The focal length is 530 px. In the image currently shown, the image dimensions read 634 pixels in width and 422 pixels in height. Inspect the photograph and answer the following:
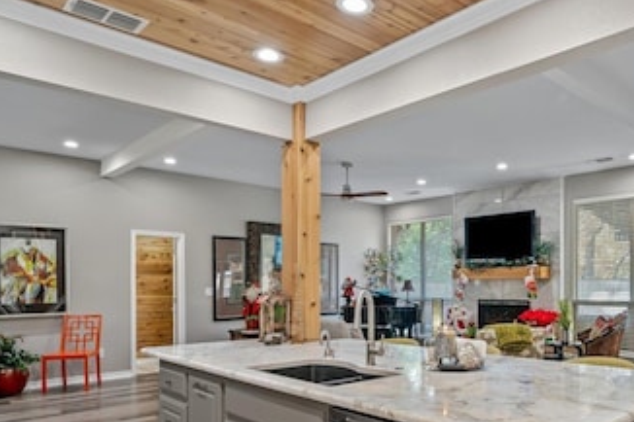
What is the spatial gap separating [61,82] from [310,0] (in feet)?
5.27

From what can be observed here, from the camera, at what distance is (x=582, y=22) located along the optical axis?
8.32 feet

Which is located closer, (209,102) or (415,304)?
(209,102)

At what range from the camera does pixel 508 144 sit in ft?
20.3

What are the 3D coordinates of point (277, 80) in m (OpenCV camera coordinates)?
(-0.24, -0.94, 4.28)

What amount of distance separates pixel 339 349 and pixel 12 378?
16.4ft

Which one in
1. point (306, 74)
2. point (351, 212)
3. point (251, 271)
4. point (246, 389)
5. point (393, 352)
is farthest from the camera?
point (351, 212)

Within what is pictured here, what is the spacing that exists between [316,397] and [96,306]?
6.47 m

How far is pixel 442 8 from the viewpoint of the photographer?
3.04 meters

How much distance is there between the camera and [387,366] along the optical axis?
2.64 metres

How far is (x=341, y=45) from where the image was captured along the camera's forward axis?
3.59 m

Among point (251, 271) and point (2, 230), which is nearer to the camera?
point (2, 230)

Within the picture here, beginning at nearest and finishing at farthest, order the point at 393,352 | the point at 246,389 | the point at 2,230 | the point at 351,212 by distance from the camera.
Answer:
the point at 246,389, the point at 393,352, the point at 2,230, the point at 351,212

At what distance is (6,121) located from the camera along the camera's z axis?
6.36m

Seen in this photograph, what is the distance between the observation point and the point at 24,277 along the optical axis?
7323mm

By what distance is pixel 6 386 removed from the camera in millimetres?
6684

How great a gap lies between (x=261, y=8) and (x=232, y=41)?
1.65 feet

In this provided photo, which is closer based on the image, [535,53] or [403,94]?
[535,53]

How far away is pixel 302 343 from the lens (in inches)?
156

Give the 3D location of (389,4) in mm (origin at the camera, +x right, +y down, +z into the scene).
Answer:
(426, -1096, 3036)

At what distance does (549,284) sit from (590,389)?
21.4 ft

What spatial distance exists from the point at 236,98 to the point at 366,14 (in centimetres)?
144

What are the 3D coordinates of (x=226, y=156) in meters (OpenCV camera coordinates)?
(-1.07, -0.64, 7.37)
